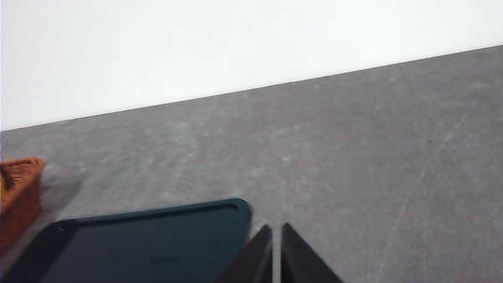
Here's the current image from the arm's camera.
Along where the gripper points, the separation between its tips and the dark tray at <126, 268> is 21.5 cm.
Judging by the wrist camera, the tool tip reaches alignment with the dark tray at <126, 268> by moving down.
Laterally, the dark tray at <126, 268> lies away from the gripper tips by 15.3 cm left.
